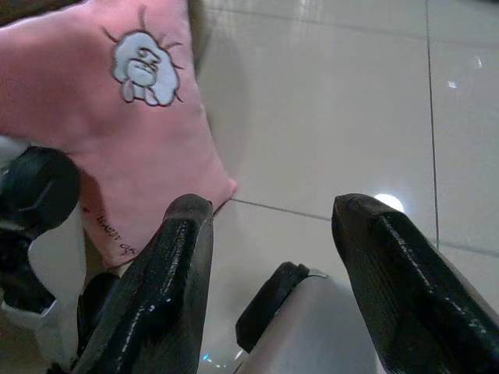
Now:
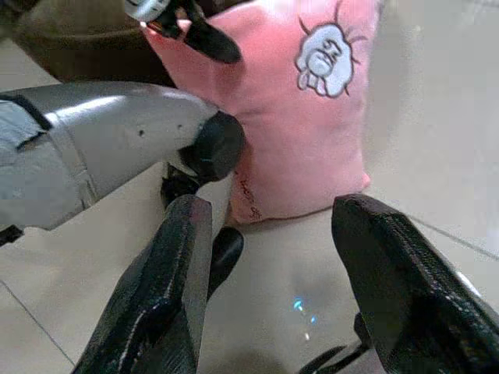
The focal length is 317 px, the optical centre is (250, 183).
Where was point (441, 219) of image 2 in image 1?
[307, 202]
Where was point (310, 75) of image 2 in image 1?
[134, 86]
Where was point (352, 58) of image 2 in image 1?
[173, 64]
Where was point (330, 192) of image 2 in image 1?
hidden
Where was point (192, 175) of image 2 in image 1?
[18, 229]
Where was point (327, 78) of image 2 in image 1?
[154, 87]
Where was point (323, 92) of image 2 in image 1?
[154, 102]
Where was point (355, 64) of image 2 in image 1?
[178, 70]
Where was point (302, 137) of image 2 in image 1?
[148, 154]
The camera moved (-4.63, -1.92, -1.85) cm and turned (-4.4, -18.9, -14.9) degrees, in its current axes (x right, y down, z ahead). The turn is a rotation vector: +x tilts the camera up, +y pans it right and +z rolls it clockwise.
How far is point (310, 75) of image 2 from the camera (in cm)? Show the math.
Same point in image 1: (134, 86)
Lens distortion: small
With the camera's turn undone = (134, 86) rotated by (4.4, 18.9, 14.9) degrees = (271, 51)
Shift in x = 271 − 310 = -39 px
Pixels from centre = 271 − 250 = 21 px
Depth = (focal length × move right − pixels from centre × move ahead) ÷ shift = (317 × (-4.63) − 21 × (-1.85)) ÷ (-39) = (-1467.71 − (-38.85)) ÷ (-39) = -1428.86 ÷ (-39) = 36.6 cm
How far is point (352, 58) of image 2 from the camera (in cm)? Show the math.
Same point in image 1: (173, 64)
Lens distortion: small
With the camera's turn undone = (173, 64) rotated by (4.4, 18.9, 14.9) degrees = (314, 34)
Shift in x = 314 − 352 = -38 px
Pixels from centre = 314 − 250 = 64 px
Depth = (focal length × move right − pixels from centre × move ahead) ÷ shift = (317 × (-4.63) − 64 × (-1.85)) ÷ (-38) = (-1467.71 − (-118.4)) ÷ (-38) = -1349.31 ÷ (-38) = 35.5 cm
